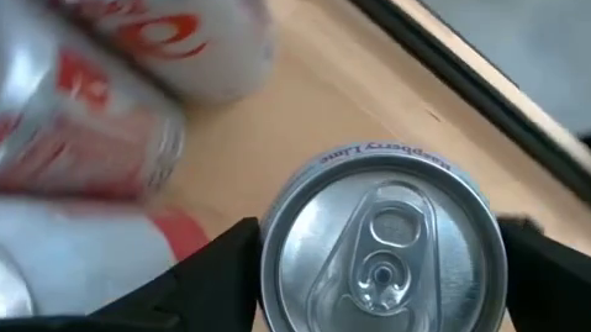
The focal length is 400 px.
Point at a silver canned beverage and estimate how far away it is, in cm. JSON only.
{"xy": [384, 257], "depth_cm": 8.9}
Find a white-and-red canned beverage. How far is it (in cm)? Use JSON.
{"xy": [66, 128], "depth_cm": 11.3}
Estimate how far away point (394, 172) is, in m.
0.09
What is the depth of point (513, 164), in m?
0.37
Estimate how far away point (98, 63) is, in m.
0.13
